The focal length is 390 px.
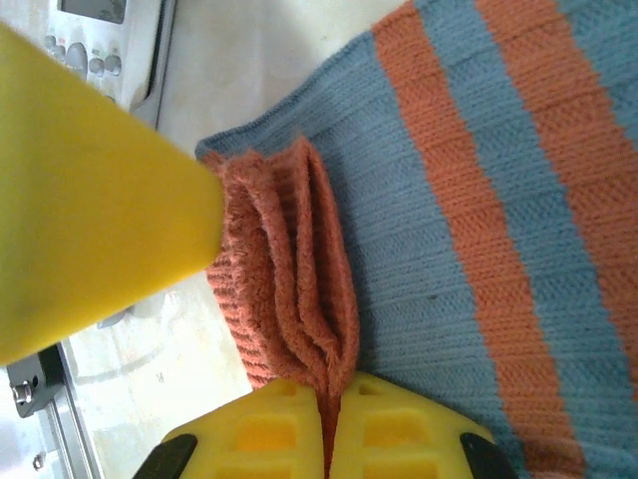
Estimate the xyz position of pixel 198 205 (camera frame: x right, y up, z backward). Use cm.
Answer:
(-2.0, 0.6, -6.4)

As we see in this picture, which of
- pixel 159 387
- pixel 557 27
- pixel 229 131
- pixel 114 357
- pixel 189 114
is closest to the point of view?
pixel 557 27

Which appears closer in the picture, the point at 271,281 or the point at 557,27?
the point at 557,27

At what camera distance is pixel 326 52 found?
9.8 cm

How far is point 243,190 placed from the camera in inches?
3.41

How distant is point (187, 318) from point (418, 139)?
0.354 ft

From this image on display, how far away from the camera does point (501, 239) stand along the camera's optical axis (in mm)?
68

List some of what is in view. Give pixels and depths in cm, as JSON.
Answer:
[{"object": "calculator", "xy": [100, 40], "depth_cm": 13.9}, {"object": "bunched orange cuff", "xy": [289, 269], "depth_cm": 8.5}]

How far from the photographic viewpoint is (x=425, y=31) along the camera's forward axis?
0.073 meters

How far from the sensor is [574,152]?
6.1 centimetres

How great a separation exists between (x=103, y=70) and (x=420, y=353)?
0.143 m

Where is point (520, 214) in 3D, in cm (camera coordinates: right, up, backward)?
(3.4, 0.5, -6.6)

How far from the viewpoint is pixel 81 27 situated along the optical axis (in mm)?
146

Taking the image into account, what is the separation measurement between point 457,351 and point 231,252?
5.2cm

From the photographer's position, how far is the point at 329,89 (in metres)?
0.087

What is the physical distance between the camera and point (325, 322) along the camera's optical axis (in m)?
0.084

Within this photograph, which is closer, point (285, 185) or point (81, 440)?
point (285, 185)

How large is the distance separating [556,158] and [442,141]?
1.9 centimetres
